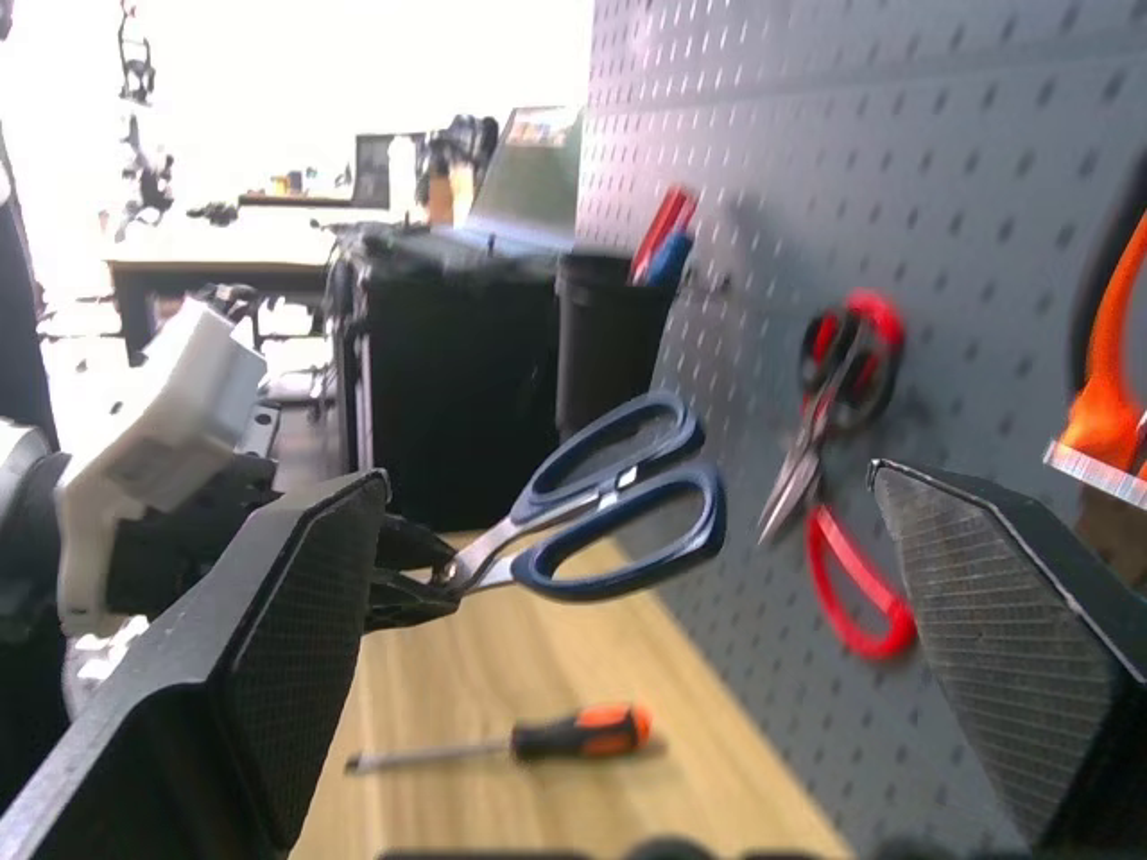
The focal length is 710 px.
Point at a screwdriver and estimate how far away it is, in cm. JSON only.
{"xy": [603, 730], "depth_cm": 41.8}
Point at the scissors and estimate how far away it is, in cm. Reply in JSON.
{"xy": [853, 341], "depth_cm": 32.6}
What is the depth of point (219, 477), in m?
0.213
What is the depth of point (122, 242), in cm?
129.6
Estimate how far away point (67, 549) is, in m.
0.188
